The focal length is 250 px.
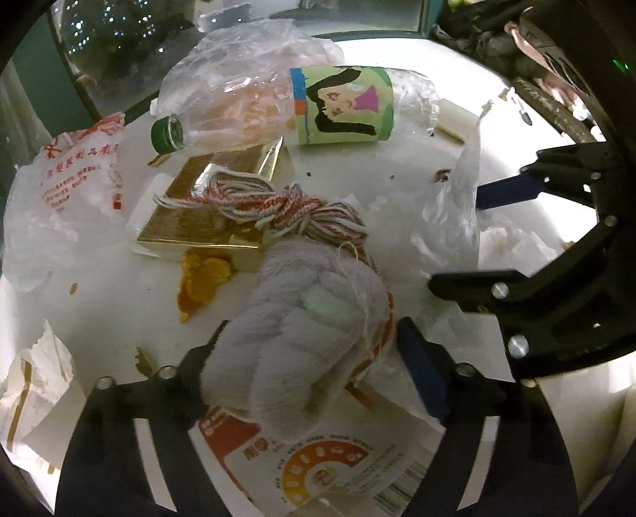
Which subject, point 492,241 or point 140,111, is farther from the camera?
point 140,111

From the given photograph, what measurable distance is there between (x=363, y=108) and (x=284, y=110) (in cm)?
5.1

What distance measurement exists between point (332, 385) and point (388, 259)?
0.220 ft

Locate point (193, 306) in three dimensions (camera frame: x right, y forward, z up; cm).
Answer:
(-6.2, 11.1, -2.4)

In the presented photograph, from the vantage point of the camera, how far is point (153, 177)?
0.589 ft

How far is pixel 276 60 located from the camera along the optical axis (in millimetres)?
170

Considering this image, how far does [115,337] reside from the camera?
11.8 centimetres

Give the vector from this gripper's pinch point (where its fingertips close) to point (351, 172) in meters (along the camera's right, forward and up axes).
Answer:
(0.026, 0.037, 0.096)

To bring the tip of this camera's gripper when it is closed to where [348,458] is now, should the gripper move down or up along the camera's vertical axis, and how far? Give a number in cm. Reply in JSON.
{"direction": "down", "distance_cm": 5.3}

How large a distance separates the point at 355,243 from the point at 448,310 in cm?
6.9

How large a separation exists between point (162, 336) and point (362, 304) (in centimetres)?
11.8

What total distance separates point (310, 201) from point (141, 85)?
0.378 metres

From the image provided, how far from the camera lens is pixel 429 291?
4.67 inches

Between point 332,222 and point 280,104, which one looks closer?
point 332,222

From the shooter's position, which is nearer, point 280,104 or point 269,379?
point 269,379

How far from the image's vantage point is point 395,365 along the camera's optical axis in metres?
0.103

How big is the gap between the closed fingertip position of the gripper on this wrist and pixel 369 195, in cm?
8.9

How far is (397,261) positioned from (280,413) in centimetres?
8.7

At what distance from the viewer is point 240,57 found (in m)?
0.152

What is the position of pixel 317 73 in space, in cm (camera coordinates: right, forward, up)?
(0.1, 12.8, 12.2)

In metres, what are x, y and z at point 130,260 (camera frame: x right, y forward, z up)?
(-0.137, 0.144, -0.001)

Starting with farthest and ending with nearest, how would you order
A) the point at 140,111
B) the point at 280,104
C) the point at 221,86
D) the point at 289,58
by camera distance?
the point at 140,111 → the point at 289,58 → the point at 221,86 → the point at 280,104

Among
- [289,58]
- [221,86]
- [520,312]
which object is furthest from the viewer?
[289,58]

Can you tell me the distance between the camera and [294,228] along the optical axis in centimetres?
9.7

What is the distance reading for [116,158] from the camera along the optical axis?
5.50 inches

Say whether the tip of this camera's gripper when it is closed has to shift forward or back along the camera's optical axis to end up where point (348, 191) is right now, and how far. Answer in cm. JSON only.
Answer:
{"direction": "forward", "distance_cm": 2.9}

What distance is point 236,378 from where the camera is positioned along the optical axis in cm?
6.5
